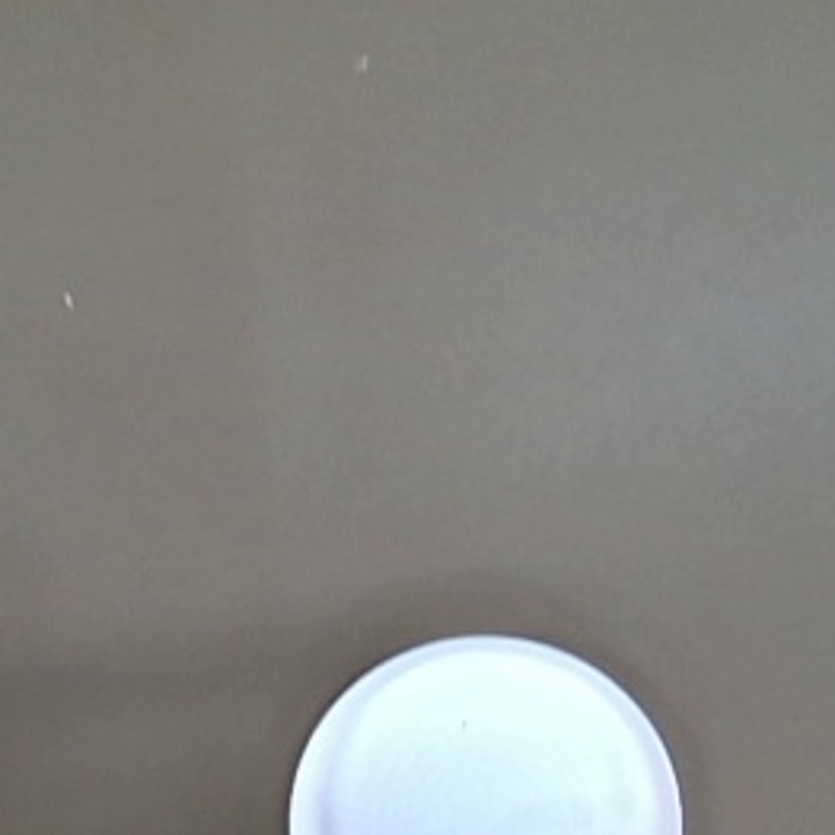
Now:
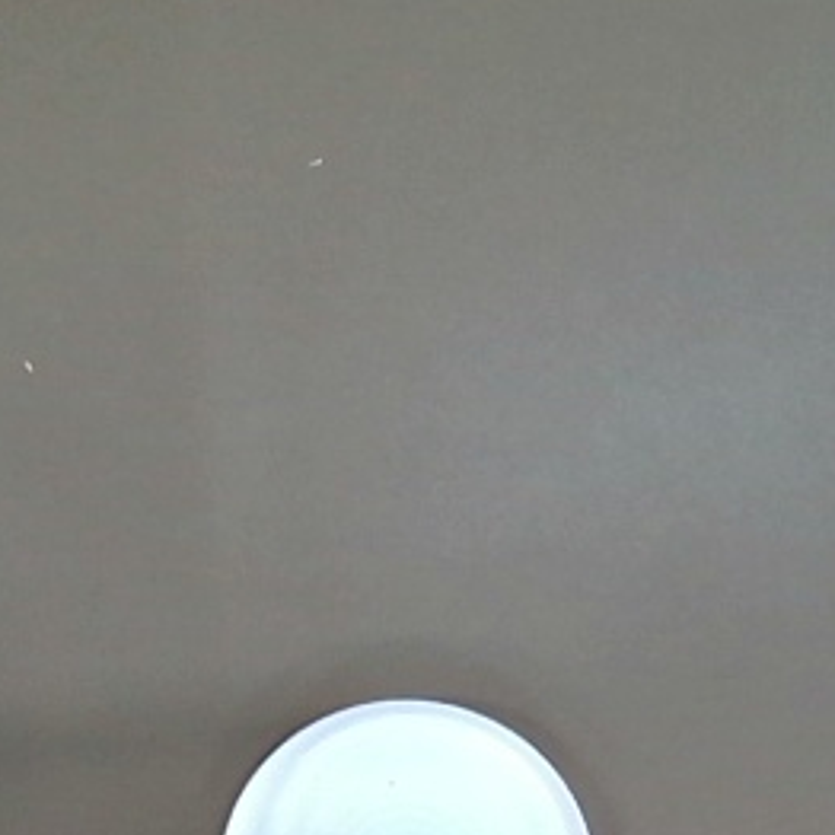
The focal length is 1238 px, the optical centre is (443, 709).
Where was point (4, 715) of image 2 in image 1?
[62, 667]
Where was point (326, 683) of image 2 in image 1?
[393, 620]
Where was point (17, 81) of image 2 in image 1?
out of view
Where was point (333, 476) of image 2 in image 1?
[392, 402]
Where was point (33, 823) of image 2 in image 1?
[97, 777]
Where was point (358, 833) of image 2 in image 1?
[432, 777]
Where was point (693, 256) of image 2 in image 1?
[773, 146]
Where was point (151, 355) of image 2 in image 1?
[196, 281]
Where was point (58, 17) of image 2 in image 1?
out of view
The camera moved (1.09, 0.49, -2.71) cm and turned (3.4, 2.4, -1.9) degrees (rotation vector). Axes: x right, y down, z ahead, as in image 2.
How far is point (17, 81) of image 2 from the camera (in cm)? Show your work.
Same point in image 1: out of view, so can't triangulate
Estimated depth ≈ 57.4 cm
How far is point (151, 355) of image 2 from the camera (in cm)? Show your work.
Same point in image 1: (196, 281)
Lens distortion: small
With the camera's turn undone = (196, 281) rotated by (-3.4, -2.4, 1.9) degrees = (160, 350)
Parallax in x = 160 - 151 = 9 px, too small to triangulate
Estimated depth ≈ 59.0 cm
